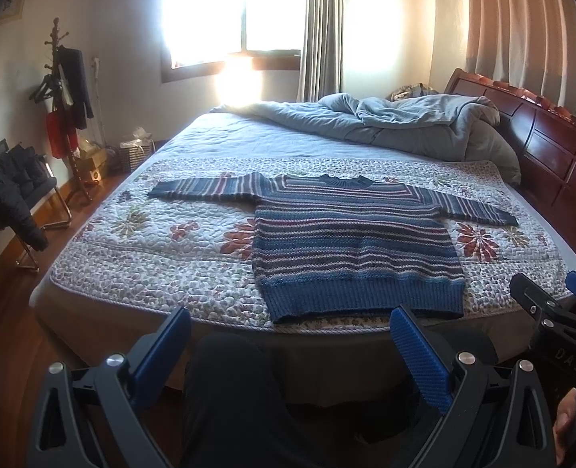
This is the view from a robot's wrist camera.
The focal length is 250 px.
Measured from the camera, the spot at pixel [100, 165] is 74.4 inches away.
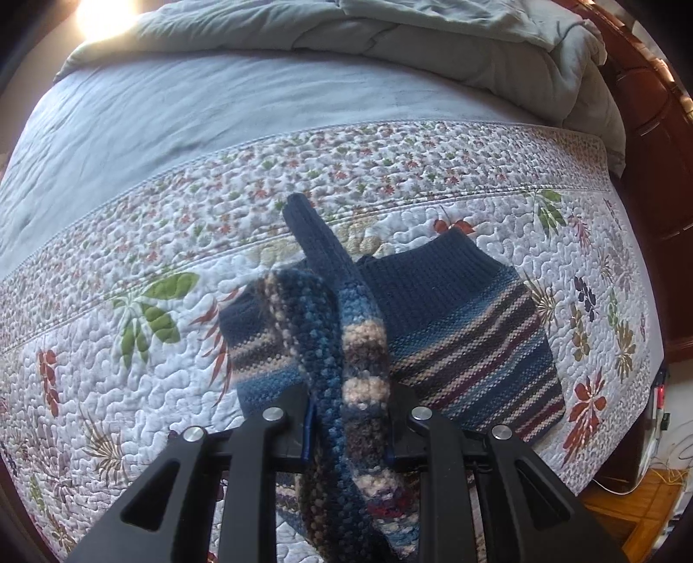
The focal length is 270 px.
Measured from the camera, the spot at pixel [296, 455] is 2.6 inches away.
